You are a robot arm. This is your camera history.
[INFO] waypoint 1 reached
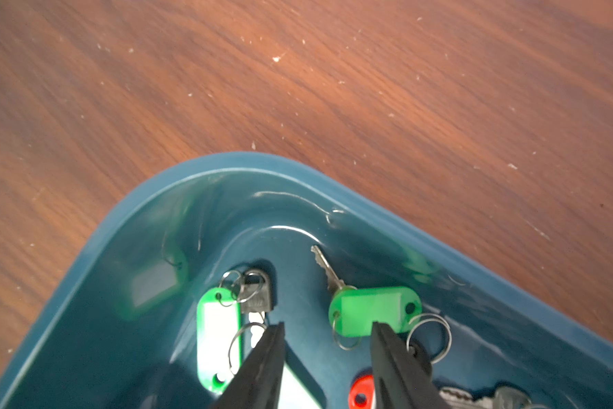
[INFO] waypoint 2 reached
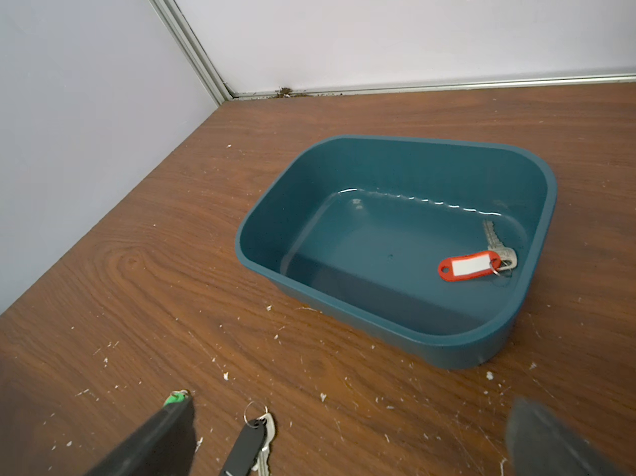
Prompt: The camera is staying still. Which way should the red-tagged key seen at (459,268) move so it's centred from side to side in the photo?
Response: left

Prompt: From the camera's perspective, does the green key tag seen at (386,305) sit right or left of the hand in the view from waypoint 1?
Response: right

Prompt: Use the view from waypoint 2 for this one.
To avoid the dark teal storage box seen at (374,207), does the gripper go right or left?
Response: left

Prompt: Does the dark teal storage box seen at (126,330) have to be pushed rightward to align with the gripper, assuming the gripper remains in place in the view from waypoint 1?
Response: yes

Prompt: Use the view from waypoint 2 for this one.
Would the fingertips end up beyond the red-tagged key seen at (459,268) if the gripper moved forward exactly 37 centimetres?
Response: yes

